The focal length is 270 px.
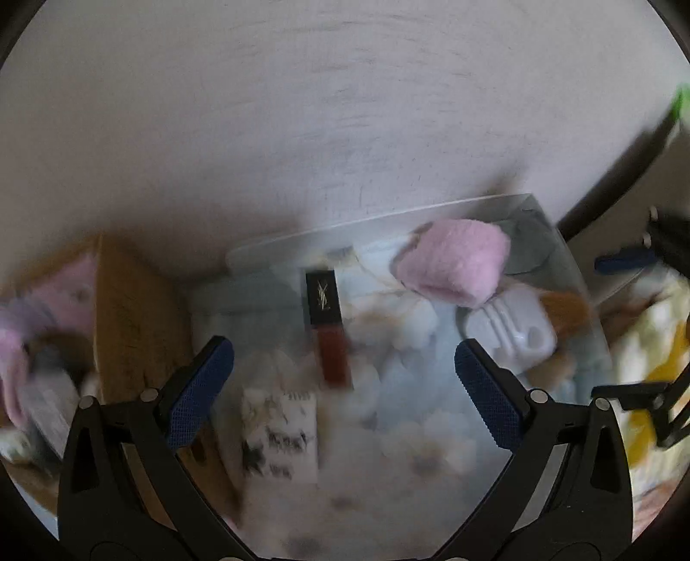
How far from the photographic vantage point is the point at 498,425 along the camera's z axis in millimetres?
65

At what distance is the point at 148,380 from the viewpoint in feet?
0.491

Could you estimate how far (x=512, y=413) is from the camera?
0.194 feet

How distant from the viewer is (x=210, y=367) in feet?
0.290

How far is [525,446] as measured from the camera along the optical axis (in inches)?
1.79

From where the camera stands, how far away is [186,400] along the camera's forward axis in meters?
0.070

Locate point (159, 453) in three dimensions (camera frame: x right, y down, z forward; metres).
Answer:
(-0.048, 0.044, 0.046)

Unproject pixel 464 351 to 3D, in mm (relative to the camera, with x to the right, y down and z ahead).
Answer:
(49, 28, 98)

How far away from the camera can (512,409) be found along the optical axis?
0.198ft

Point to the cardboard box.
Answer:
[133,310]

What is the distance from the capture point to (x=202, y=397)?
8.0 centimetres
